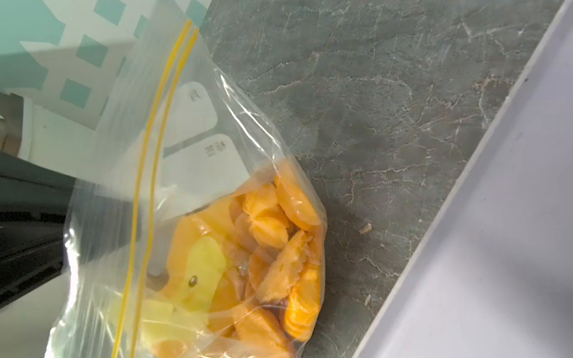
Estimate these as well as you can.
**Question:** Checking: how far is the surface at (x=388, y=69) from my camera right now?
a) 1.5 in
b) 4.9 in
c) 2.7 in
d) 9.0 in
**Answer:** d

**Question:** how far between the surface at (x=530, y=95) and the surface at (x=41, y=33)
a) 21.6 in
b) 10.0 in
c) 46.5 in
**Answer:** a

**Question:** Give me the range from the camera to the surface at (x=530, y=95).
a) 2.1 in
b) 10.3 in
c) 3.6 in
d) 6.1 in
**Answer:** d

